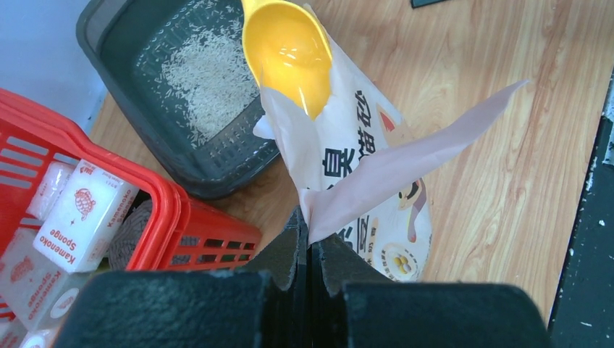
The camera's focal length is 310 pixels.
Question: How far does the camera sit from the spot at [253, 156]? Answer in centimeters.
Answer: 37 centimeters

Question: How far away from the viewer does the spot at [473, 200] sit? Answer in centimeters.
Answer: 37 centimeters

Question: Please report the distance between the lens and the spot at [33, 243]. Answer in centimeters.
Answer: 33 centimeters

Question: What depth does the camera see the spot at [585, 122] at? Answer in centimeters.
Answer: 35 centimeters

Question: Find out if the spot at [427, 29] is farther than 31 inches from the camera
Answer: no

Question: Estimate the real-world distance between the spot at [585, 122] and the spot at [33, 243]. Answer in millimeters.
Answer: 623 millimeters

